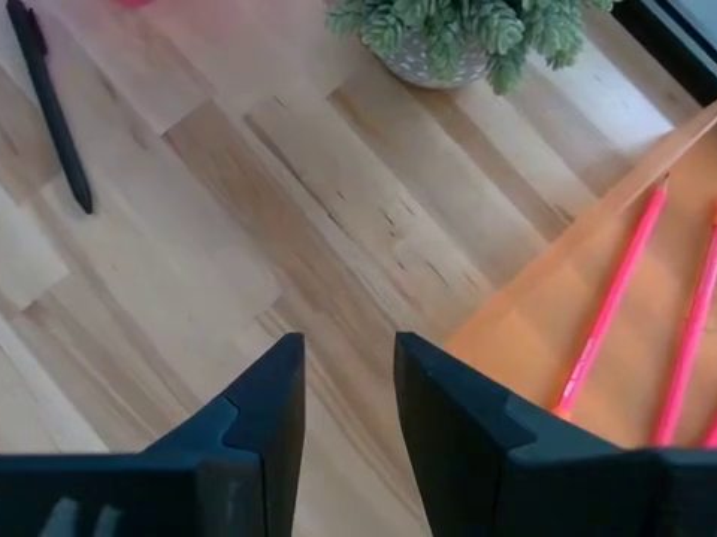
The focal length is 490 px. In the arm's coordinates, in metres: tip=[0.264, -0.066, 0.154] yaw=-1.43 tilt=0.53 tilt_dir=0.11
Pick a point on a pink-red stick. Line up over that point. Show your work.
Pink-red stick: at (656, 200)
Where the gripper would land: (323, 351)
Offset right in the image: about 0.203 m
Offset up in the image: about 0.091 m
Image right, in the arm's axes = (cos(yaw), sin(yaw)) = (cos(-1.43), sin(-1.43)) = (0.140, -0.990)
Image up, in the arm's axes = (-sin(yaw), cos(yaw)) = (0.990, 0.140)
Move = offset right * image right + offset up * image up = 0.203 * (0.140, -0.990) + 0.091 * (0.990, 0.140) = (0.119, -0.188) m
New position = tip + move = (0.264, -0.066) + (0.119, -0.188) = (0.383, -0.254) m
Distance to move = sqrt(0.119^2 + (-0.188)^2) = 0.222 m
Lined up before the move (within 0.02 m)? 0.222 >= 0.02, so no
